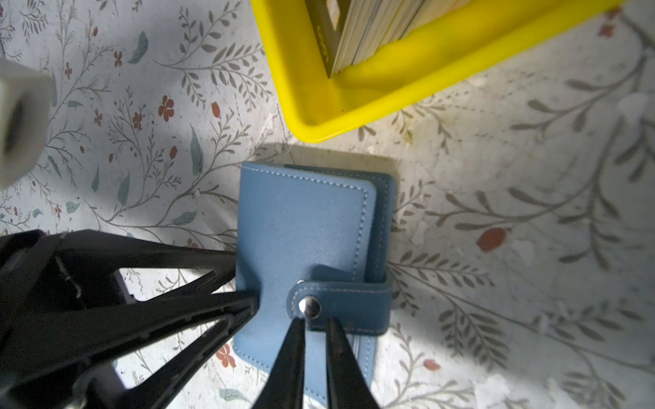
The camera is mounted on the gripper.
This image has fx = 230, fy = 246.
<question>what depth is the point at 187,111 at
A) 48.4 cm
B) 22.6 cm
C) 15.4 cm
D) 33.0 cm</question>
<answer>C) 15.4 cm</answer>
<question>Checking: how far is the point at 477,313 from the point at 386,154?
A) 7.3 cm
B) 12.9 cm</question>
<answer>A) 7.3 cm</answer>
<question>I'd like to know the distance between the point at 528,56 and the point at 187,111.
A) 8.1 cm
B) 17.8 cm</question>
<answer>B) 17.8 cm</answer>
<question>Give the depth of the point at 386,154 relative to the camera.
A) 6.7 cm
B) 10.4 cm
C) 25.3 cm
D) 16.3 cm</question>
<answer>B) 10.4 cm</answer>
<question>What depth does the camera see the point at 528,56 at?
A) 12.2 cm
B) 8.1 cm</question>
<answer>B) 8.1 cm</answer>
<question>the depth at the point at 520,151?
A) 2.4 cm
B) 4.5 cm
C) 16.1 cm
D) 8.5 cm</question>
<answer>D) 8.5 cm</answer>
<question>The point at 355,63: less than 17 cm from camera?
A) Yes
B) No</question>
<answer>A) Yes</answer>
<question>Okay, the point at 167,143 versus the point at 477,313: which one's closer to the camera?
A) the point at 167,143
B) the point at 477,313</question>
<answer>B) the point at 477,313</answer>
